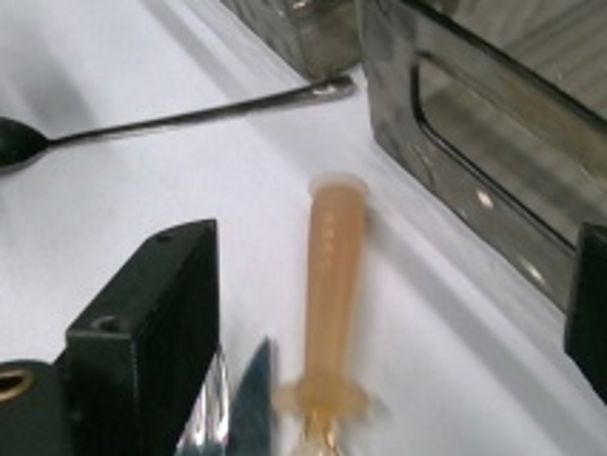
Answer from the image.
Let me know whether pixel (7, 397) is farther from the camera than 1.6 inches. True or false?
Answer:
True
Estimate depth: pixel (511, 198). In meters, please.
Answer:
Roughly 0.173 meters
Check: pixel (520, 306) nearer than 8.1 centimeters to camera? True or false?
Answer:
False
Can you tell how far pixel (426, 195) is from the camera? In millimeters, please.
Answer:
Roughly 217 millimeters
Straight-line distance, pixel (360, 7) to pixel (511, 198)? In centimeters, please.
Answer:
Roughly 7.3 centimeters
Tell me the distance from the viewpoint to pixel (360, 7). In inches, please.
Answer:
Roughly 7.3 inches
